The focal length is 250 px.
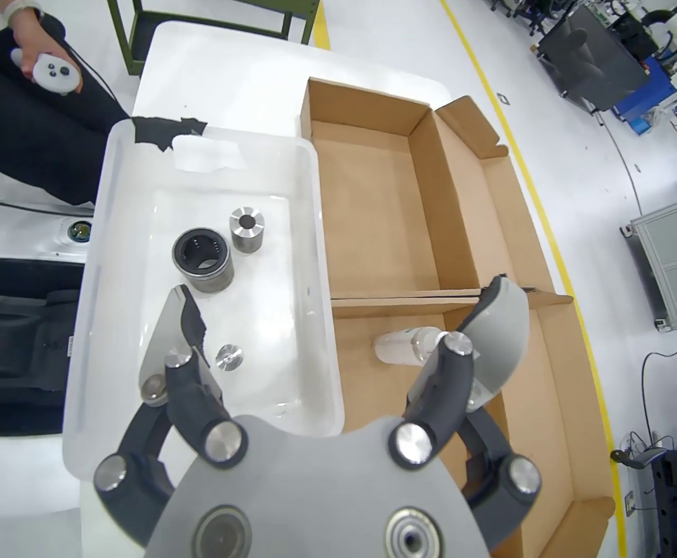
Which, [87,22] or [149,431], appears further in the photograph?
[87,22]

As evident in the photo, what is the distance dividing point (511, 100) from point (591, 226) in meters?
1.126

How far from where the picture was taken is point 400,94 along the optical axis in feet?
1.632

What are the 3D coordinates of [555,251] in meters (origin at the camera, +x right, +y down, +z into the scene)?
(1.372, -0.110, 1.468)

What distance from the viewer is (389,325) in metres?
0.341

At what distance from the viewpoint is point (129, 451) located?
0.226 feet

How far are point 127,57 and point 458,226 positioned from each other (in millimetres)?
1176

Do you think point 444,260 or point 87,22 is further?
point 87,22

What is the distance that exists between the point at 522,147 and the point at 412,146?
184.5 centimetres

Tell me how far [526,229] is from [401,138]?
297mm

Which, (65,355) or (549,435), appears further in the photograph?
(65,355)

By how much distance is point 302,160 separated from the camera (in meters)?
0.289

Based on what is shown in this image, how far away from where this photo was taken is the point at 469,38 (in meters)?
1.969

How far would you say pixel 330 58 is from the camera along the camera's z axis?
47.1cm

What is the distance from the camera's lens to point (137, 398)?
0.244m

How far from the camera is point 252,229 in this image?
0.911ft

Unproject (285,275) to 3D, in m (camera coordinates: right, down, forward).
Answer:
(-0.058, 0.008, 0.325)

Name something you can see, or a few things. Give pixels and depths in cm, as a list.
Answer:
- disc (227, 355): 23.7 cm
